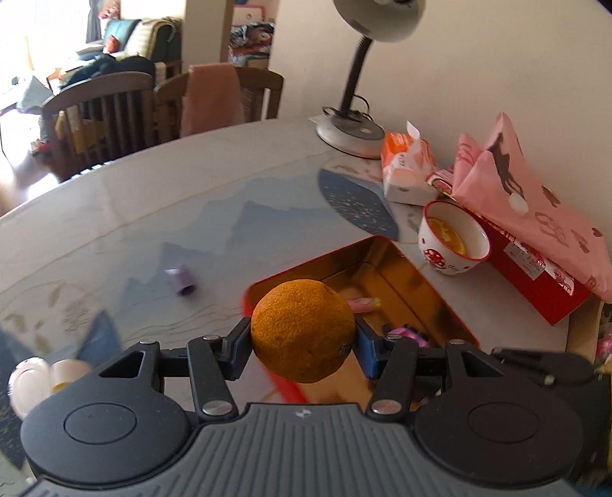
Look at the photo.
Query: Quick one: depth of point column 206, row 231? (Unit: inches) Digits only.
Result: 14.1
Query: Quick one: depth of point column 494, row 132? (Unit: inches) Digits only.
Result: 14.2
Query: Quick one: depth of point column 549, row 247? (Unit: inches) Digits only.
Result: 11.2
